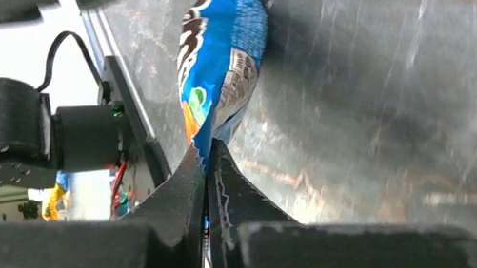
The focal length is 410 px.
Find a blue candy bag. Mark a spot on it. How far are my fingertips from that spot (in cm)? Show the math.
Where the fingertips would meet: pixel (207, 148), depth ≈ 15.0 cm
Blue candy bag: pixel (224, 36), depth ≈ 15.7 cm
Forward = object depth - fingertip depth = 15.7 - 15.0 = 0.7 cm
Right of the fingertips ≈ 0.6 cm
Down from the fingertips ≈ -4.2 cm
Distance = √(forward² + right² + down²) = √(0.7² + 0.6² + (-4.2)²) = 4.3 cm
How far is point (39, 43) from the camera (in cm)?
64.7
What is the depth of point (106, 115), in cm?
37.8
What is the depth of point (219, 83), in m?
0.140
